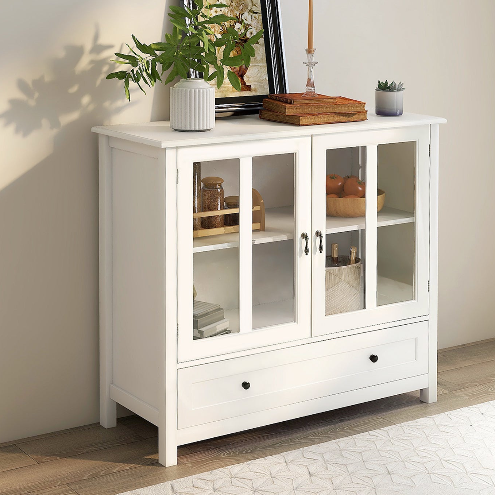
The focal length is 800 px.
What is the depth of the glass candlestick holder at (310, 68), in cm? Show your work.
Edge pixels: (310, 49), (310, 97)
Actual size ≈ 16.7 cm
Size in the image = 97 − 49 = 48 px
Distance from the camera = focal length × actual size ÷ size in the image = 800 × 16.7 ÷ 48 = 278.3 cm
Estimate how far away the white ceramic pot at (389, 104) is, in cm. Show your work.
Edge pixels: (375, 102), (403, 102)
Actual size ≈ 10.0 cm
Size in the image = 403 − 375 = 28 px
Distance from the camera = focal length × actual size ÷ size in the image = 800 × 10.0 ÷ 28 = 285.7 cm
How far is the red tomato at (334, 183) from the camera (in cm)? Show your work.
Edge pixels: (335, 173), (335, 194)
Actual size ≈ 6.8 cm
Size in the image = 194 − 173 = 21 px
Distance from the camera = focal length × actual size ÷ size in the image = 800 × 6.8 ÷ 21 = 259.0 cm
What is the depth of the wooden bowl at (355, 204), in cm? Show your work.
Edge pixels: (326, 208), (384, 200)
Actual size ≈ 20.1 cm
Size in the image = √((384 − 326)² + (208 − 200)²) = 59 px
Distance from the camera = focal length × actual size ÷ size in the image = 800 × 20.1 ÷ 59 = 272.5 cm
